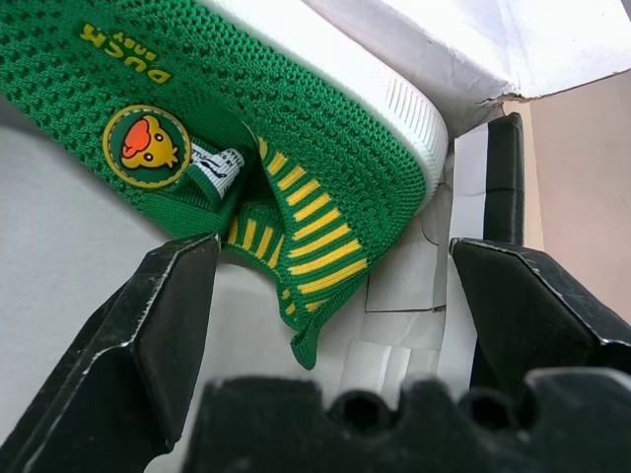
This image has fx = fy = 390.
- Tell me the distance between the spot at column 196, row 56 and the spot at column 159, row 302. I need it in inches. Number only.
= 2.6
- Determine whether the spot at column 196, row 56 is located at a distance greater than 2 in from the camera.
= Yep
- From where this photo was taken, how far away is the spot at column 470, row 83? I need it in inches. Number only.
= 4.3
